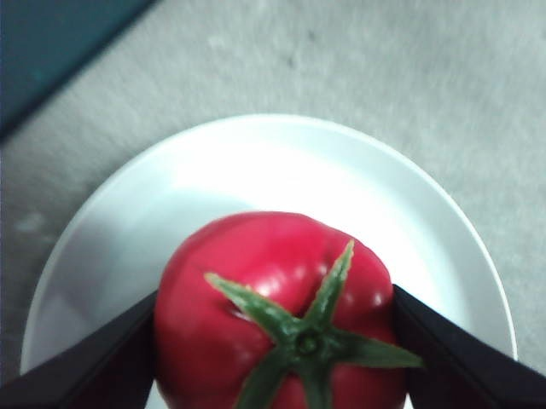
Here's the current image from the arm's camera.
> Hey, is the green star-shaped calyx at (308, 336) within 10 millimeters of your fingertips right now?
no
